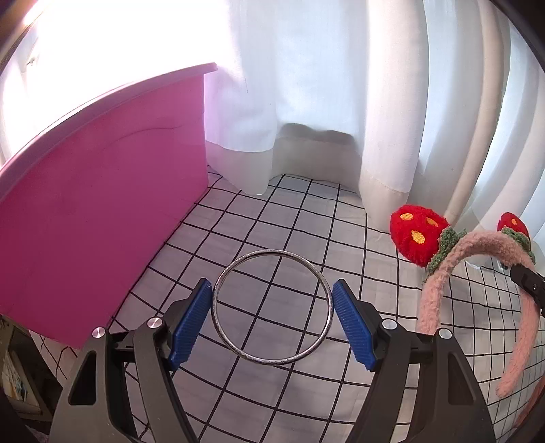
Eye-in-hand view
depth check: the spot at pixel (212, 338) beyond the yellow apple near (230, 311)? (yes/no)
no yellow apple in view
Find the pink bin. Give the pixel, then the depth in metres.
(102, 204), 0.13 m
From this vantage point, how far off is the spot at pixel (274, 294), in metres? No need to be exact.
0.20
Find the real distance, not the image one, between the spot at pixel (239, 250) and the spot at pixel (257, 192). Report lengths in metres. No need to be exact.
0.10
